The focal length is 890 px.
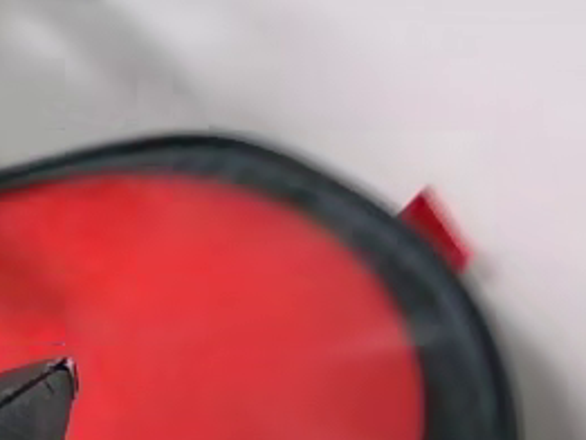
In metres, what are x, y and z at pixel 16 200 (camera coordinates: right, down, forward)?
(-0.073, -0.005, 0.234)

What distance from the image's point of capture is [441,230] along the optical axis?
0.235m

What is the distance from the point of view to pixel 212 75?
0.290 metres

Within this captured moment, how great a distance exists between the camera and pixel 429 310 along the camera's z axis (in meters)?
0.198

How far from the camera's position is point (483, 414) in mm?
177

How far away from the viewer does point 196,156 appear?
0.784 feet

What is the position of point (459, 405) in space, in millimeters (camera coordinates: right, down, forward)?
(34, 38, 178)

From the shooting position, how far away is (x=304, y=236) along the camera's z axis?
0.708 feet

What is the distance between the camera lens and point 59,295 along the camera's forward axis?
0.213 m

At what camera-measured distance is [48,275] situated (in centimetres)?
21.7

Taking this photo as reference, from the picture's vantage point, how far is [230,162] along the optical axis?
236mm
